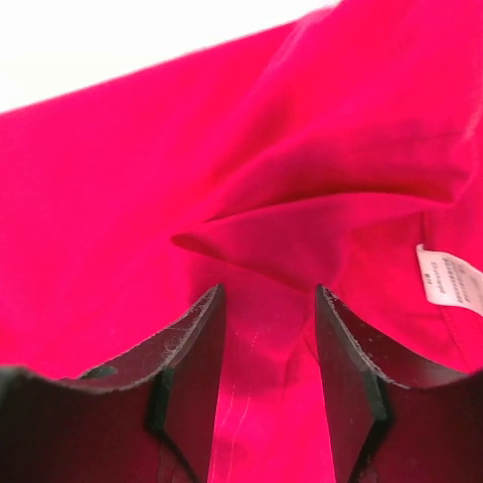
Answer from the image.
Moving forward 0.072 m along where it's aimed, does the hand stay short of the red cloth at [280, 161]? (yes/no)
No

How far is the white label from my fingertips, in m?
approx 0.071 m

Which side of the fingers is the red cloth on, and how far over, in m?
For the red cloth: 0.004 m right.

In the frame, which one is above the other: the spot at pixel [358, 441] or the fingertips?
The fingertips appear above the spot at pixel [358, 441] in the frame.

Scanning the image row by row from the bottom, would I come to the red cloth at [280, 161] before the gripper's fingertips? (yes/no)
No.

